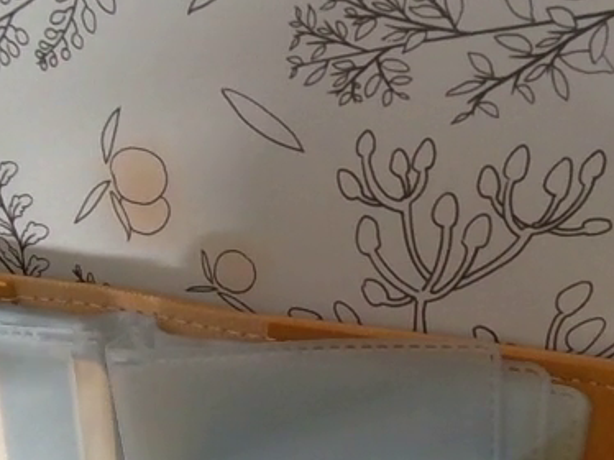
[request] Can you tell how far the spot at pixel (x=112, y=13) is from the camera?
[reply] roughly 0.094m
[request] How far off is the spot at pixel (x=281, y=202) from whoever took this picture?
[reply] roughly 0.093m
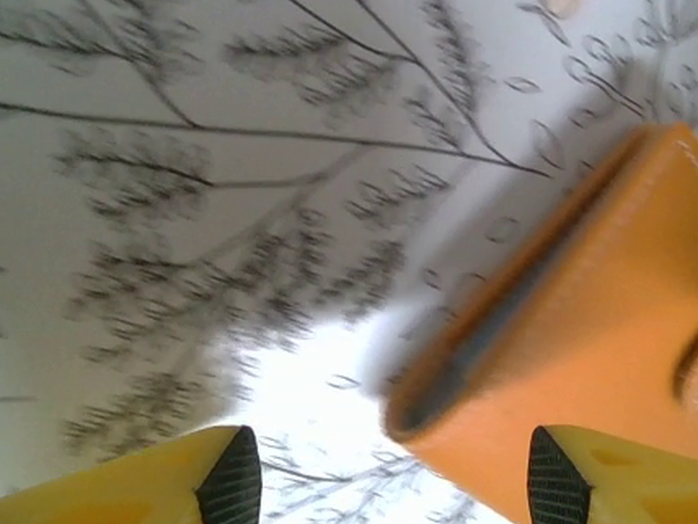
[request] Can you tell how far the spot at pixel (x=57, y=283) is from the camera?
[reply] roughly 0.087m
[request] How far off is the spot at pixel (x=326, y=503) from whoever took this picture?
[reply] roughly 0.122m
